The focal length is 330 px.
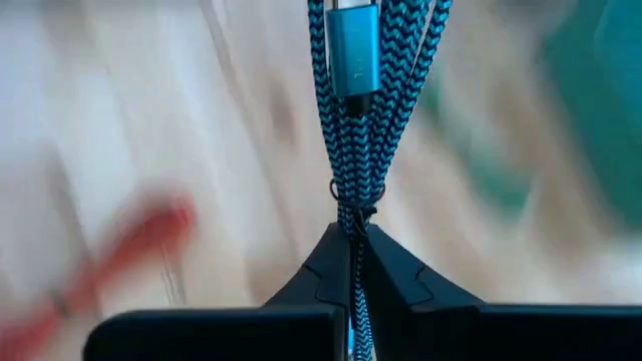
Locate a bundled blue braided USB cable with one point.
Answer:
[353,119]

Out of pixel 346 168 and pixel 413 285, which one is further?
pixel 346 168

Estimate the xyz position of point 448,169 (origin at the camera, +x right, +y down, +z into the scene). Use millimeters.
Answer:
(108, -9, 287)

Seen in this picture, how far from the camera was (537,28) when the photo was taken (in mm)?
353

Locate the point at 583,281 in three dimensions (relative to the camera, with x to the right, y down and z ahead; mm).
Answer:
(227, 90, 285)

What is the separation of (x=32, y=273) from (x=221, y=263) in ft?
0.387

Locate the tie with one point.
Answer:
[350, 209]

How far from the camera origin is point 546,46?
0.332 metres

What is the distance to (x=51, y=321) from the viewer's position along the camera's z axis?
19.7cm

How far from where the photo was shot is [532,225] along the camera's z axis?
290mm

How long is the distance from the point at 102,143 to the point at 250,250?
5.28 inches

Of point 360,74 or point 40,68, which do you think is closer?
point 360,74

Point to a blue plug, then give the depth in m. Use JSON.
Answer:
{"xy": [353, 49], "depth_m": 0.072}

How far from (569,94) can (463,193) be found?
15.3cm

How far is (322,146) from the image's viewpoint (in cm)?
26.9

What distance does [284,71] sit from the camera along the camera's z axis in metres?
0.281

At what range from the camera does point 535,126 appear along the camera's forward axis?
12.53 inches

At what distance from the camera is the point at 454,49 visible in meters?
0.323

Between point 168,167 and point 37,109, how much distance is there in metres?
0.102

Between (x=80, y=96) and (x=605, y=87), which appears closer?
(x=80, y=96)
